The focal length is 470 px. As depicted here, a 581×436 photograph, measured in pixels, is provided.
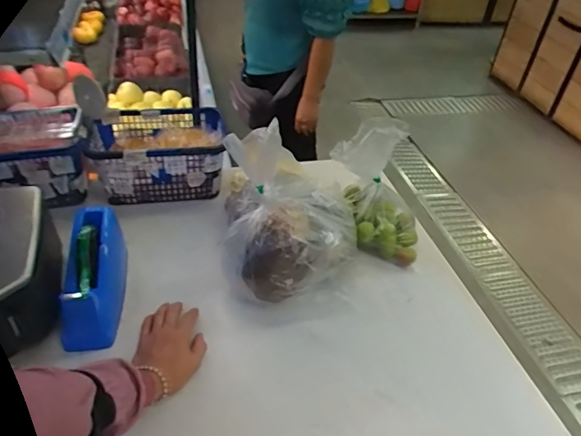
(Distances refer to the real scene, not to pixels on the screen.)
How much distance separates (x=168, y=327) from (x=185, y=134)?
50.0 cm

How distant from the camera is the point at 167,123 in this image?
3.404 ft

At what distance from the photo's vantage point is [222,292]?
77.5 cm

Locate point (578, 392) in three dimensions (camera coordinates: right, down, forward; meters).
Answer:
(1.052, 0.641, 1.715)

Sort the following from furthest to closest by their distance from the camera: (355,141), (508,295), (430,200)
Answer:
(430,200) > (508,295) > (355,141)

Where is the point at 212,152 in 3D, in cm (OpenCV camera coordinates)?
(-15.1, -12.6, 90.6)

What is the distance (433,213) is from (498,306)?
0.695 m

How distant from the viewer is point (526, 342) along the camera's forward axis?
189.4cm

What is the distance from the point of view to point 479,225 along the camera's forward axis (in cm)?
240.5

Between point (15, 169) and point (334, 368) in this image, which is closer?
point (334, 368)

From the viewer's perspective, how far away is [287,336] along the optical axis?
0.734 meters

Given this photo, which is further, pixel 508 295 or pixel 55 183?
pixel 508 295

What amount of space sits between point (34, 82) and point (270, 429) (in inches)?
40.28

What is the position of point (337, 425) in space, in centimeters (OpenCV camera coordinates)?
(6.4, 28.2, 63.5)

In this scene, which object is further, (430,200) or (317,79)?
(430,200)

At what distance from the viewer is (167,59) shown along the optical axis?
1.954 metres

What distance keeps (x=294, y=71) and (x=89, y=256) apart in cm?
119.3

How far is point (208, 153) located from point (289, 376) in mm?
446

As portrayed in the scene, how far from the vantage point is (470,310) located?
2.562ft

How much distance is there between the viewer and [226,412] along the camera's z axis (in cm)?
63.5

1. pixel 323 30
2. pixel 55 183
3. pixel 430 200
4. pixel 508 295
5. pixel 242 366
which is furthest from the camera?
pixel 430 200

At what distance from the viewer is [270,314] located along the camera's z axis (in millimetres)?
757

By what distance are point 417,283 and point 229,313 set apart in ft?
1.108
